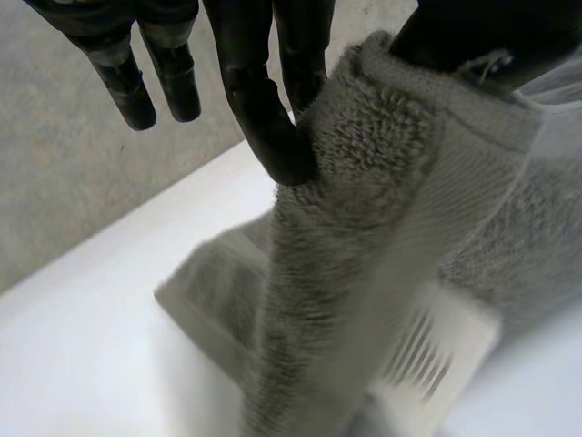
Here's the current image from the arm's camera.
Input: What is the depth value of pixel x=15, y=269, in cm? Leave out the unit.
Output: 55.9
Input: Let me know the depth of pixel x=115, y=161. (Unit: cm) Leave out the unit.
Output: 60.4
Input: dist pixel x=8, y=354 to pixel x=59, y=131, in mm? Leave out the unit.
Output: 334
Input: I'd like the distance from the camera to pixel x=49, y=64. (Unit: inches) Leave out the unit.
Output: 20.7
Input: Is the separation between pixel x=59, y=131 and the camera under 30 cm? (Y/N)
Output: N
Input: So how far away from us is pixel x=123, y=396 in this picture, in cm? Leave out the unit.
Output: 25.9
